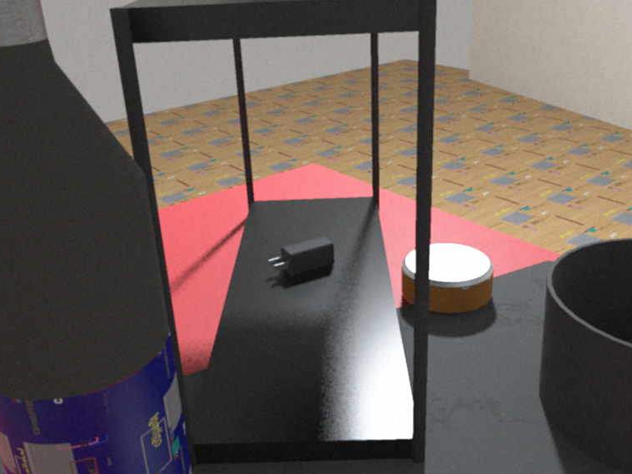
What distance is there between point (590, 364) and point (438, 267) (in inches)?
8.57

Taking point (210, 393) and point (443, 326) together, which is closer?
point (210, 393)

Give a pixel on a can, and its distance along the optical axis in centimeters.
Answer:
(452, 279), 61.9 centimeters

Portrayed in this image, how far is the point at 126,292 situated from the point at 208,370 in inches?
10.22

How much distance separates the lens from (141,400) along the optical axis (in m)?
0.314

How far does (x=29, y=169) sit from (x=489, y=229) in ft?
2.027

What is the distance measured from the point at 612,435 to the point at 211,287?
400 mm

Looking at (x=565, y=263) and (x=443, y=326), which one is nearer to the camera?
(x=565, y=263)

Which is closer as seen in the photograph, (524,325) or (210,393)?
(210,393)

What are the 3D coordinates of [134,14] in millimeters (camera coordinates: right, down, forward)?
(-91, -112, 349)

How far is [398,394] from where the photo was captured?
1.648ft

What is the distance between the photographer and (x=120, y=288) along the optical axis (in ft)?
0.951

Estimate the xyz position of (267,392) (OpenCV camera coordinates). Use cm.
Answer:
(-3.5, 11.4, 51.2)

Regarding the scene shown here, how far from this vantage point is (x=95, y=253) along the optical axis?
0.906 ft

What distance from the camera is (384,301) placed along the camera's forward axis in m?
0.623

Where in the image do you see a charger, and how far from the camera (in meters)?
[305, 256], 0.671 meters

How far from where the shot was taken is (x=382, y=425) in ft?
1.552

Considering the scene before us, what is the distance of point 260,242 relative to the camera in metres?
0.748

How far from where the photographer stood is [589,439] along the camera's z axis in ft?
1.502
